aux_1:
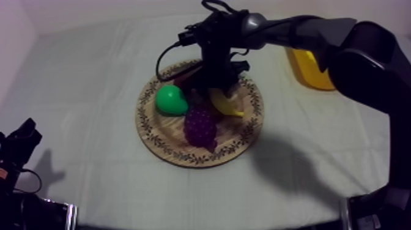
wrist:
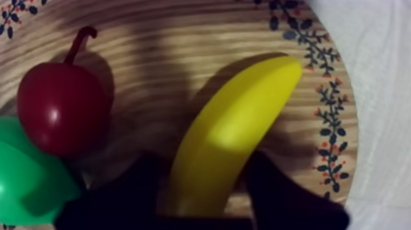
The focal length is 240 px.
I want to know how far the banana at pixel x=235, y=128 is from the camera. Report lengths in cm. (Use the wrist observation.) Close to 9.8 centimetres.
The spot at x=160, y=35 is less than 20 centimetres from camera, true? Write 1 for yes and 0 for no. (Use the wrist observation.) 1
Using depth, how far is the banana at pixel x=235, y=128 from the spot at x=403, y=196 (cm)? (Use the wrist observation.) They're about 21.8 centimetres apart.
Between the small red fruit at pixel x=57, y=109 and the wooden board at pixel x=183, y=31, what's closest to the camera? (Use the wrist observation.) The small red fruit is closer.
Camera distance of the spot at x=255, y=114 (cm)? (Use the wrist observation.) The camera is 9.8 centimetres from the spot at x=255, y=114.
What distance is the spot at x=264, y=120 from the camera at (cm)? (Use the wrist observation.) The spot at x=264, y=120 sits about 10.0 centimetres away.
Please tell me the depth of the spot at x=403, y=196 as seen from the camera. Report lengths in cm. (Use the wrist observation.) Maybe 17.2 centimetres.
